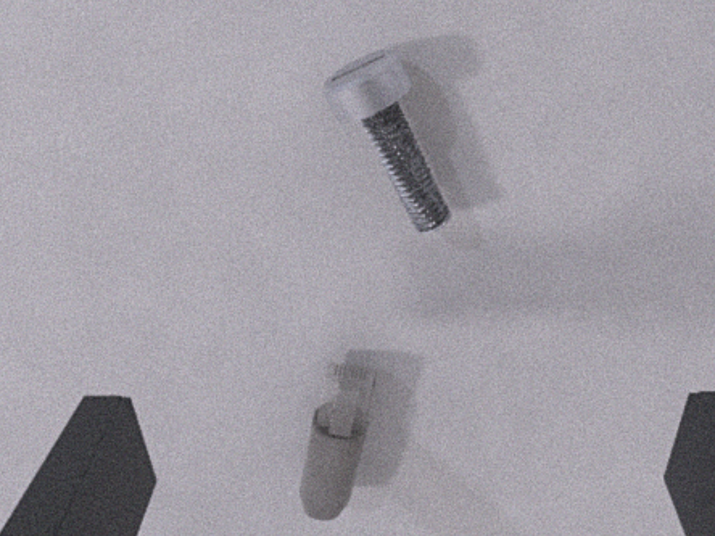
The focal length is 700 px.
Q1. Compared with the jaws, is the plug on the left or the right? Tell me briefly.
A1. The plug lies to the gripper's left.

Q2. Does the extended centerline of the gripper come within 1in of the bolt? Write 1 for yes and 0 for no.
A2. 0

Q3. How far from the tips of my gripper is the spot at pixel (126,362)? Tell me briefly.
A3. The spot at pixel (126,362) sits 3.4in from the gripper's fingertips.

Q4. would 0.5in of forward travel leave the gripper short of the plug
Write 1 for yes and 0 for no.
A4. 1

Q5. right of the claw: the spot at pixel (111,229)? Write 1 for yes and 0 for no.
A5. 0

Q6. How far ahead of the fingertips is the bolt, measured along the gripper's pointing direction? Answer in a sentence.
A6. The bolt lies ahead of the gripper tips, along the gripper axis, by 1.4in.

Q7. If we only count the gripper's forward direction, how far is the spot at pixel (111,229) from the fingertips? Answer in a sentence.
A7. Along where the gripper points, the separation between its tips and the spot at pixel (111,229) is 1.8in.

